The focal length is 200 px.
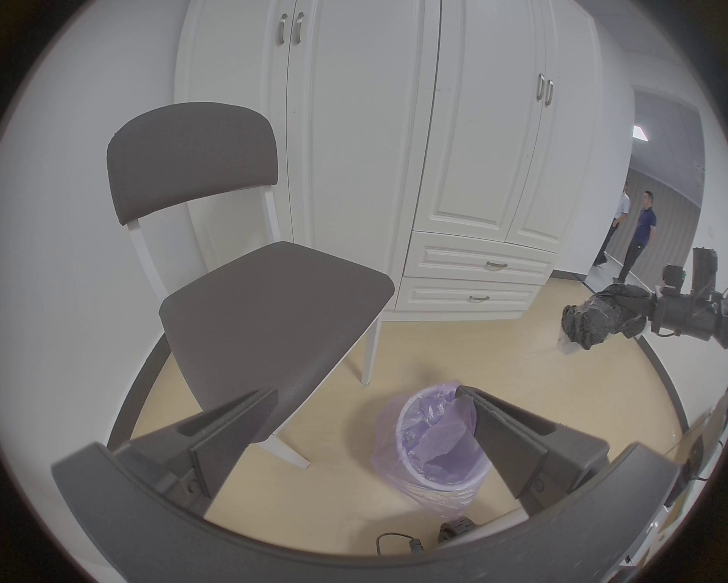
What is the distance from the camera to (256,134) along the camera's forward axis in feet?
1.143

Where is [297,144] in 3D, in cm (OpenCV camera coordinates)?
(-18.9, -41.5, 45.5)

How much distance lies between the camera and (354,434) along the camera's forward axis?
517 millimetres

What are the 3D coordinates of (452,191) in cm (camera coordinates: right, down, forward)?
(28.1, -32.5, 55.7)

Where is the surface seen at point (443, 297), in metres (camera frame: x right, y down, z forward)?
(0.349, 0.021, 0.834)

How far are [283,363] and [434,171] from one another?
627 millimetres

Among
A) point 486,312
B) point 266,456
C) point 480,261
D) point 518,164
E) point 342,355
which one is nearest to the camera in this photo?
point 342,355

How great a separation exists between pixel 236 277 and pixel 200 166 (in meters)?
0.245

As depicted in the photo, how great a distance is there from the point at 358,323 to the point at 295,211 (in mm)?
462

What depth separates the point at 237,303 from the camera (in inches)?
12.05

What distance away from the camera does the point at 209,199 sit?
51.3 centimetres

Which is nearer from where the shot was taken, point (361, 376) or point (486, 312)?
point (361, 376)

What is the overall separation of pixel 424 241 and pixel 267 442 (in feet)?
2.244

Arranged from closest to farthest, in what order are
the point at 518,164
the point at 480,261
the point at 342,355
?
1. the point at 342,355
2. the point at 518,164
3. the point at 480,261

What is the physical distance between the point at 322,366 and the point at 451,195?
62.1 centimetres

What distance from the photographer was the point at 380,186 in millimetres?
547

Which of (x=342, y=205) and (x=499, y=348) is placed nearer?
(x=342, y=205)

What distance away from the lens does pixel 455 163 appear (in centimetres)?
50.3

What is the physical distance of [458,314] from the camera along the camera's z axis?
91.4 cm

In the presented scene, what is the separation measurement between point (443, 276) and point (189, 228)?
1.182m

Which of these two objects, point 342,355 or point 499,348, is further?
point 499,348

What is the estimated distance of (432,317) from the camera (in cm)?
91.7

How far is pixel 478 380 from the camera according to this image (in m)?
0.680
